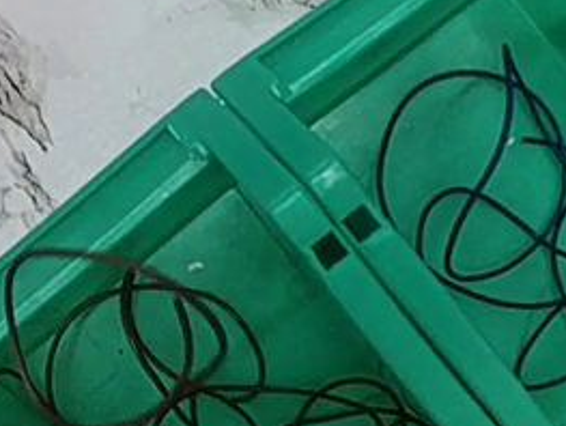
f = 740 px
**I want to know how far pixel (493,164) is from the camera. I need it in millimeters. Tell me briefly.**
Pixel (493,164) sits 247 mm from the camera.

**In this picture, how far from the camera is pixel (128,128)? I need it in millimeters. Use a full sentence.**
From where the picture was taken, pixel (128,128) is about 246 mm away.

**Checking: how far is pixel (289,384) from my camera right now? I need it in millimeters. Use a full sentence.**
As far as I can tell, pixel (289,384) is 242 mm from the camera.

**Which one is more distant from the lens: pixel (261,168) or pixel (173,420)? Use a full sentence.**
Comparing pixel (261,168) with pixel (173,420), the object at greater depth is pixel (173,420).

